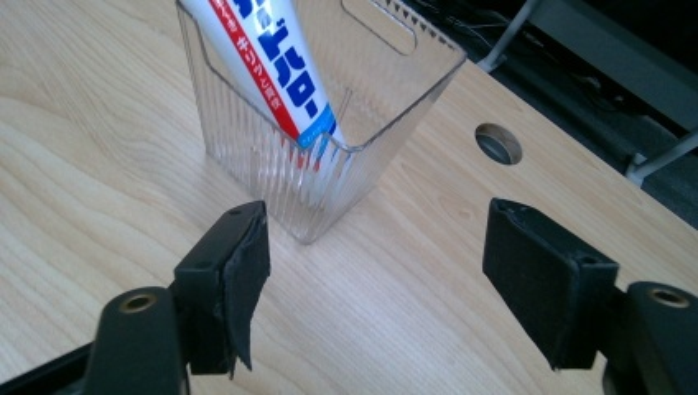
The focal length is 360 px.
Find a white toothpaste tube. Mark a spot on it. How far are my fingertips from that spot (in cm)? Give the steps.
Where the fingertips would meet: at (376, 218), depth: about 11.2 cm
White toothpaste tube: at (251, 28), depth: about 16.1 cm
Forward = object depth - fingertip depth = 16.1 - 11.2 = 4.9 cm
Right of the fingertips: about -5.3 cm
Down from the fingertips: about -8.3 cm
Straight-line distance = sqrt(forward^2 + right^2 + down^2) = sqrt(4.9^2 + (-5.3)^2 + (-8.3)^2) = 11.0 cm
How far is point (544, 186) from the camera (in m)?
0.32
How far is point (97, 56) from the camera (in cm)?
26.0
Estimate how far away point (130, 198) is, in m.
0.21
